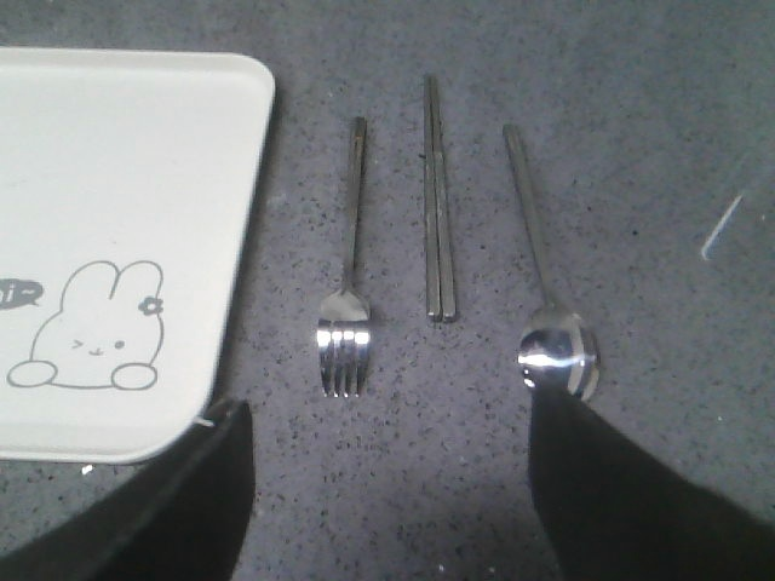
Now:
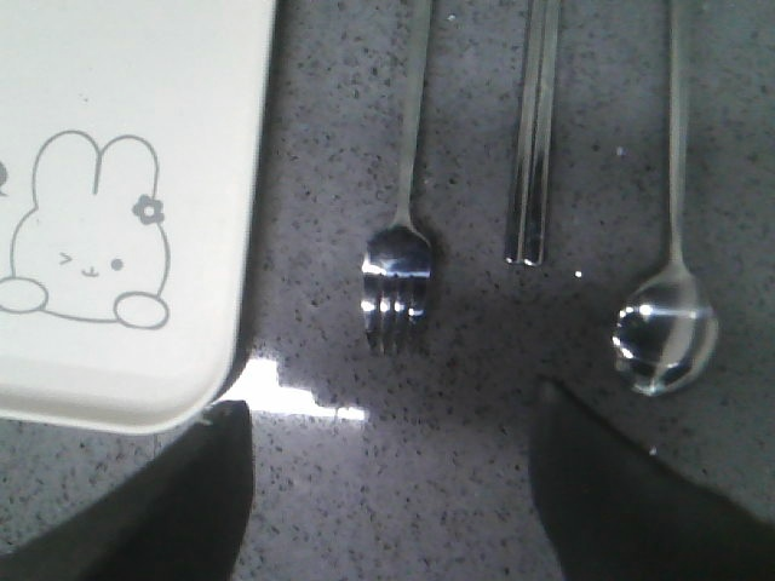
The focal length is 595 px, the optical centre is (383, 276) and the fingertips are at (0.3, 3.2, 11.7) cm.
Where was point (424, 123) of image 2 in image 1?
[360, 240]
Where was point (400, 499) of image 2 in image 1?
[357, 518]
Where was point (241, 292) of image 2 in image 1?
[219, 354]
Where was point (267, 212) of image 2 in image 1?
[243, 302]
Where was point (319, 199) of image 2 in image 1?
[284, 291]
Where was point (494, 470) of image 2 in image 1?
[441, 483]
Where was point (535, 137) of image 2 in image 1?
[439, 241]
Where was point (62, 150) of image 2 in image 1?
[90, 273]
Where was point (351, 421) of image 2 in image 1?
[311, 453]
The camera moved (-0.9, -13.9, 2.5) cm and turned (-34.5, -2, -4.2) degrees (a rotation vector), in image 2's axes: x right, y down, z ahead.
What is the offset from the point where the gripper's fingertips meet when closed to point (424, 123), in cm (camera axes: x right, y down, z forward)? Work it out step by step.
Match in image 1: (360, 240)
Lens distortion: small
Corrected for the turn = (360, 240) rotated by (34.5, 2, 4.2) degrees = (397, -189)
Shift in y = -189 - 123 = -312 px
Pixels from centre = -189 - 276 = -465 px
Depth = (focal length * move down - pixels from centre * move ahead) / shift = (595 * (-13.9) - (-465) * 2.5) / (-312) = (-8270.5 - (-1162.5)) / (-312) = -7108 / (-312) = 22.8 cm
Right of the camera = (x - centre x) * depth / focal length = (424 - 383) * 22.8 / 595 = 1.6 cm
Down from the camera = (y - centre y) * depth / focal length = (123 - 276) * 22.8 / 595 = -5.9 cm
Offset = (right, down, depth) - fingertips = (1.6, -5.9, 22.8) - (0.3, 3.2, 11.7) = (1.3, -9.1, 11.1) cm
Between the fingers? no
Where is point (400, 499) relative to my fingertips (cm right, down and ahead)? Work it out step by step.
Match in image 1: (357, 518)
Lens distortion: small
Corrected for the turn = (357, 518) rotated by (34.5, 2, 4.2) degrees = (376, 144)
Shift in y = 144 - 499 = -355 px
Pixels from centre = 144 - 276 = -132 px
Depth = (focal length * move down - pixels from centre * move ahead) / shift = (595 * (-13.9) - (-132) * 2.5) / (-355) = (-8270.5 - (-330)) / (-355) = -7940.5 / (-355) = 22.4 cm
Right of the camera = (x - centre x) * depth / focal length = (400 - 383) * 22.4 / 595 = 0.6 cm
Down from the camera = (y - centre y) * depth / focal length = (499 - 276) * 22.4 / 595 = 8.4 cm
Offset = (right, down, depth) - fingertips = (0.6, 8.4, 22.4) - (0.3, 3.2, 11.7) = (0.3, 5.2, 10.7) cm
Between the fingers? no
